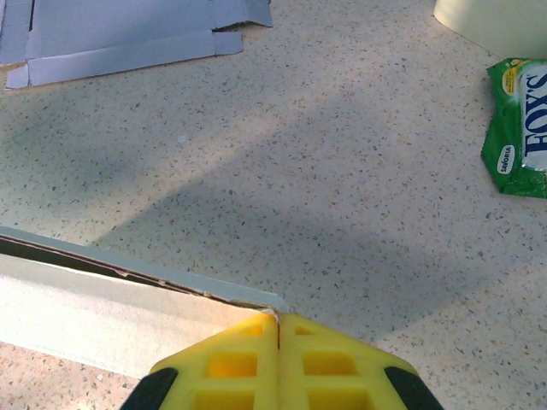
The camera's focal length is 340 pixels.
What is the depth value of point (208, 266)? Answer: Roughly 246mm from the viewpoint.
Point (472, 312) or point (212, 136): which one is nearer the camera? Answer: Point (472, 312) is nearer the lens.
Need depth of point (358, 184) from the camera. Answer: Around 264mm.
Point (389, 190) and point (236, 231): distance? Answer: I'd say 123mm.
Roughly how far is point (208, 266) from point (358, 184) in the actual scene? Answer: Looks like 132mm.
Quick sanity check: point (389, 190) more than 200mm out from the camera? (Y/N) Answer: Y
Point (212, 136) to point (472, 312), how far? Answer: Approximately 240mm.
Depth of point (427, 237) from the viewer? Answer: Depth: 242mm.
